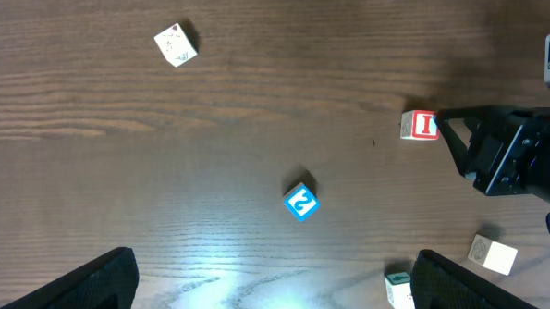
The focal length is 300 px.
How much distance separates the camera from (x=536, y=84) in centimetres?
35.5

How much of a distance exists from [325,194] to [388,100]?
133 mm

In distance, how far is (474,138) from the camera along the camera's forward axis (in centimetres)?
25.2

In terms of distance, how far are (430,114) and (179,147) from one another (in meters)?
0.283

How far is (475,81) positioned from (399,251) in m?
0.219

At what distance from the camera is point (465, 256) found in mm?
358

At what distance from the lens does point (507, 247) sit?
32.9 cm

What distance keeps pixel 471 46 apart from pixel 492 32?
1.13 inches

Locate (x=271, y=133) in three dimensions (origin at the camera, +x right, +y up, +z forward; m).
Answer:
(-0.004, 0.024, 0.353)

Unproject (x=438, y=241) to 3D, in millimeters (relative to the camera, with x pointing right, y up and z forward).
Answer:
(196, -103, 358)

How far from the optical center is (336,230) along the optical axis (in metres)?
0.357

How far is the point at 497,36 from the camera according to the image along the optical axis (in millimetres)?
353

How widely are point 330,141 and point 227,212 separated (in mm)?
147

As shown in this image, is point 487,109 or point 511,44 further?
point 511,44

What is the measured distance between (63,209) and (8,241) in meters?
0.077

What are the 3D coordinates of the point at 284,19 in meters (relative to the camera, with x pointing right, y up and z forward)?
(0.011, 0.156, 0.351)

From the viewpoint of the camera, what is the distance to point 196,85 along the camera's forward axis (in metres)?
0.351

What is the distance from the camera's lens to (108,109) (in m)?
0.351

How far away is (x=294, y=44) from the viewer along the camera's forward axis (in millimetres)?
351

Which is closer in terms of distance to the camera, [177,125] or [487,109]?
[487,109]
